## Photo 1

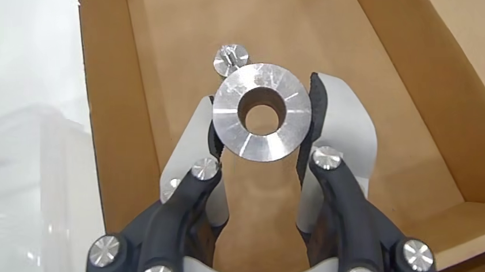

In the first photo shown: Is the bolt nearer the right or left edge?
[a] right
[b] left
[b] left
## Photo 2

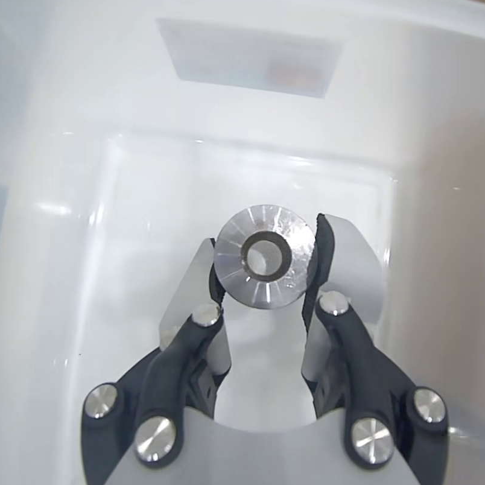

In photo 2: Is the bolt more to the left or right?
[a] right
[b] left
[a] right
